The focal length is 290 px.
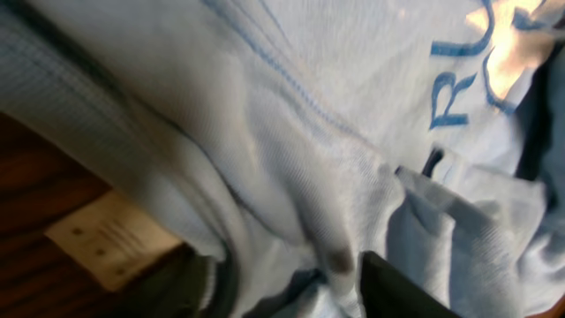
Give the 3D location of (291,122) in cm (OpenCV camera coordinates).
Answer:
(0.3, -1.3, 10.2)

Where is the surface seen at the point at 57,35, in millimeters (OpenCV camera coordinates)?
(-52, -29, 65)

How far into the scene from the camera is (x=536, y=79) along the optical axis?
0.166 metres

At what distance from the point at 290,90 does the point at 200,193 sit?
46 millimetres

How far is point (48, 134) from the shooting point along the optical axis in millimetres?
68

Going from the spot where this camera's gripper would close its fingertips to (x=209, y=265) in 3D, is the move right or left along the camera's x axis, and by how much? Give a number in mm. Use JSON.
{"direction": "left", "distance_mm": 24}

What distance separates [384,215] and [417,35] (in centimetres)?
7.8

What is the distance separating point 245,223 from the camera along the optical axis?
0.103m

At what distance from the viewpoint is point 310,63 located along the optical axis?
10.1cm

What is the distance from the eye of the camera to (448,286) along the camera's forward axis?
0.110 metres

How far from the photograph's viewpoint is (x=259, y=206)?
10.4 cm

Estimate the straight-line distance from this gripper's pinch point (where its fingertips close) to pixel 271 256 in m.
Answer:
0.016

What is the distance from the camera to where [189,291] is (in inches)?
3.18

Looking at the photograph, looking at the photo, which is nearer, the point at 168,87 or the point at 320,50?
the point at 168,87

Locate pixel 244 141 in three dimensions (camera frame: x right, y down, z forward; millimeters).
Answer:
(-13, -6, 96)

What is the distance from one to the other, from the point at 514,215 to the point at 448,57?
106 millimetres

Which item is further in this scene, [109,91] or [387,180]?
[387,180]

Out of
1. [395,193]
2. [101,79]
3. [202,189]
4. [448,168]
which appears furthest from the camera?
[448,168]

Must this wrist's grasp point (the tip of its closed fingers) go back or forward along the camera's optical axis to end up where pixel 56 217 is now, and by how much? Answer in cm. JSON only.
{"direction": "back", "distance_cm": 2.2}

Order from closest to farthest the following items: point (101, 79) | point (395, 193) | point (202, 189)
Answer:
point (101, 79)
point (202, 189)
point (395, 193)

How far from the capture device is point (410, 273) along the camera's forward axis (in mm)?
110

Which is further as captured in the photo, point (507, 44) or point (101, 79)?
point (507, 44)

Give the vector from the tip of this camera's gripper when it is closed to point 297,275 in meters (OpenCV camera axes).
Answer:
(0.006, 0.014, 0.023)

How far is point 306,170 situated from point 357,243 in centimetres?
3.9

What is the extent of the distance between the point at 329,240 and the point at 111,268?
7.4cm

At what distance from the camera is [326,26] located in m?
0.100

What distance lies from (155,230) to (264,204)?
3.7 centimetres
